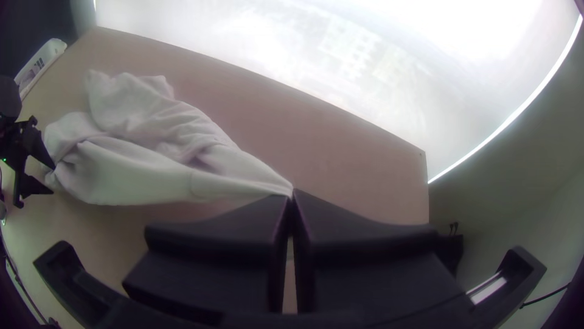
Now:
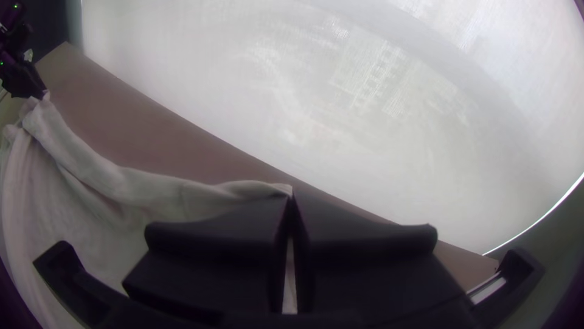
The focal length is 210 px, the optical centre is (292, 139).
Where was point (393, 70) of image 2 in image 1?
[324, 26]
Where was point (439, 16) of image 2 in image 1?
out of view
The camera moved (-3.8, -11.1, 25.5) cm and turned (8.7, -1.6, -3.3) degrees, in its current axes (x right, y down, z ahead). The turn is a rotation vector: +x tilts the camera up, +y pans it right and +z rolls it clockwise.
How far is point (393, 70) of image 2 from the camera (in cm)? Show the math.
Same point in image 1: (324, 26)
Lens distortion: too large to triangulate
Estimated depth ≈ 27.7 cm
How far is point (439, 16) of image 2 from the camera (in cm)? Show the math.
Same point in image 1: out of view, so can't triangulate
Estimated depth ≈ 24.5 cm
